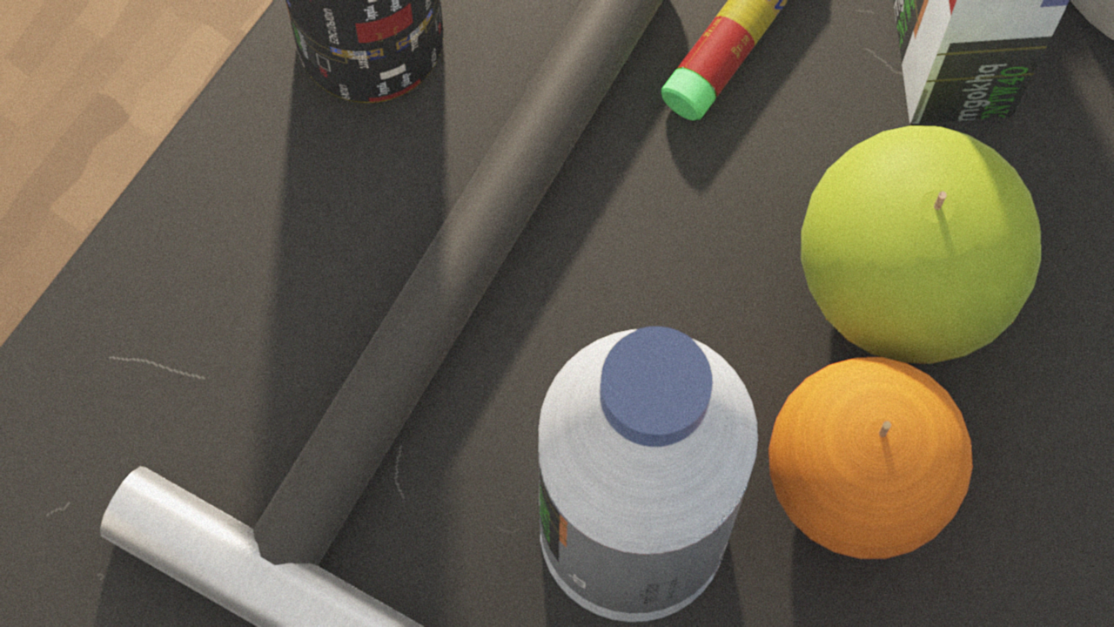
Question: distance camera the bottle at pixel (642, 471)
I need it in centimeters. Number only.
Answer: 64.4

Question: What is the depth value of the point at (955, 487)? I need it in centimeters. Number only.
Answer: 74.8

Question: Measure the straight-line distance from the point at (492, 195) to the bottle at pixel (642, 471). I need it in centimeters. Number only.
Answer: 18.4

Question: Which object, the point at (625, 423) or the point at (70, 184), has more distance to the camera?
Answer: point at (70, 184)

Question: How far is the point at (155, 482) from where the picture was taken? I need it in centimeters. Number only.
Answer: 77.2

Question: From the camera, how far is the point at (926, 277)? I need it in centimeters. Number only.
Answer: 74.8

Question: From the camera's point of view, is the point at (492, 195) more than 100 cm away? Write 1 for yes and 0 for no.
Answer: 0

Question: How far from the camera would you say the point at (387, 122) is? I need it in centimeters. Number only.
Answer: 83.7

